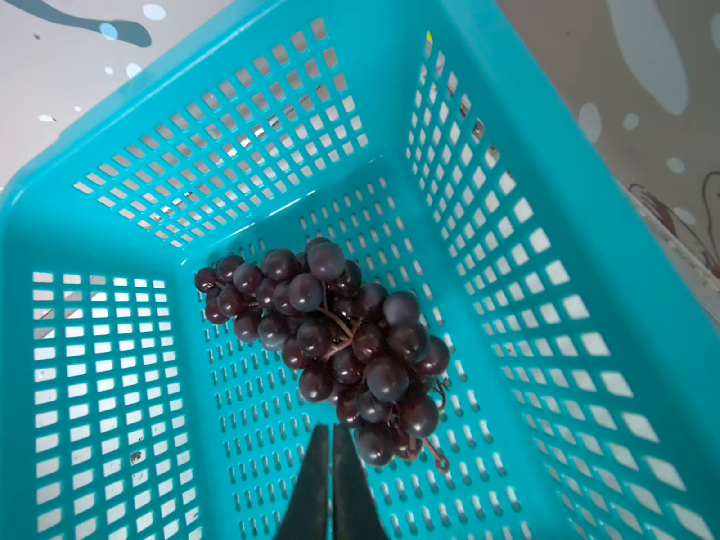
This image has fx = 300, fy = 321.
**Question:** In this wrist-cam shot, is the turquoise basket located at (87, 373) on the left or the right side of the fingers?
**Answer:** left

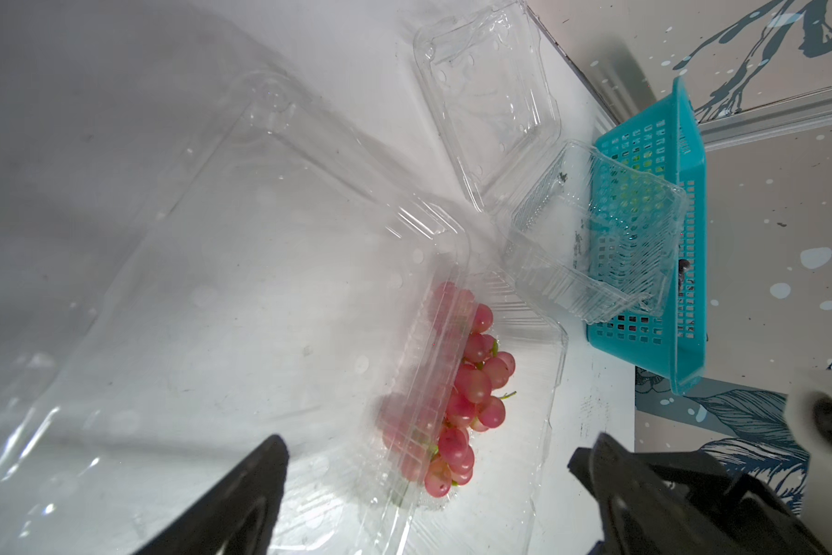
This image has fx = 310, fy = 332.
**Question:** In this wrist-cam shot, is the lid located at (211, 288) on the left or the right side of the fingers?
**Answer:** left

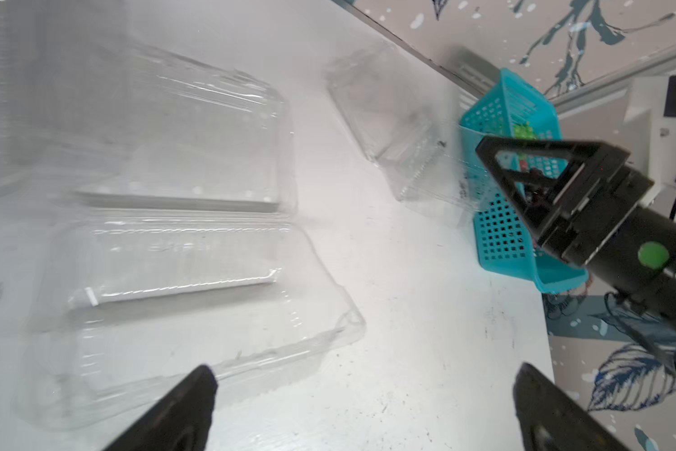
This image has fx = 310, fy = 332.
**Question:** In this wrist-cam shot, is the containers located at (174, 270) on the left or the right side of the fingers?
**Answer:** left

